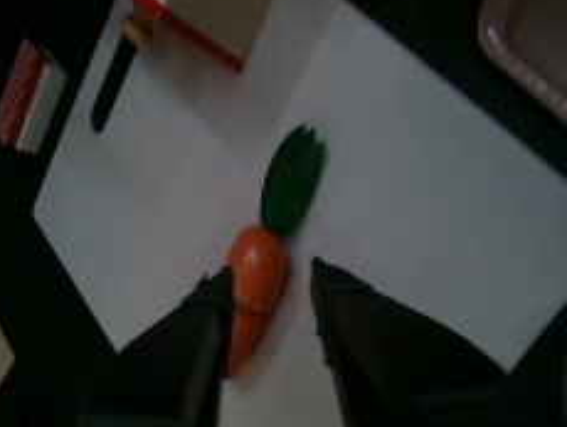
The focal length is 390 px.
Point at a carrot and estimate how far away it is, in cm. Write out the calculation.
Pixel: (257, 257)
Edge pixels: (235, 241), (286, 258)
Apparent size = sqrt((286 - 235)**2 + (258 - 241)**2) = 54 px
True size ~ 3.4 cm
Distance from the camera = focal length * true size / apparent size = 390 * 3.4 / 54 = 24.6 cm
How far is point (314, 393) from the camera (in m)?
0.250
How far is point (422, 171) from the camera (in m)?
0.226
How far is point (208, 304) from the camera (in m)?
0.111
